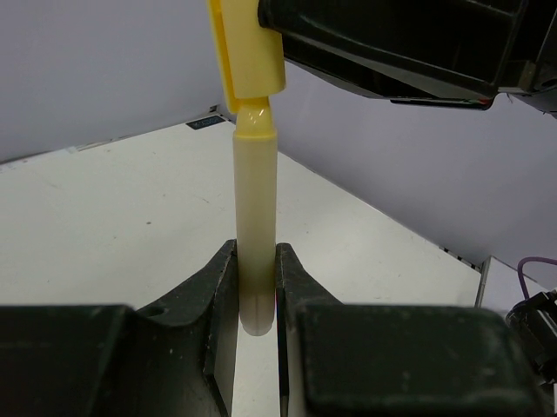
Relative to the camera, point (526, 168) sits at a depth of 60.0cm.
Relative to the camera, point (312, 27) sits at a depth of 9.3cm.
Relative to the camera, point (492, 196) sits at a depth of 64.7cm.
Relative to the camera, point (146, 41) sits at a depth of 64.5cm.
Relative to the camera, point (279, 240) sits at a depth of 57.6cm.
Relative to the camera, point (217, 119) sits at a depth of 84.8cm.
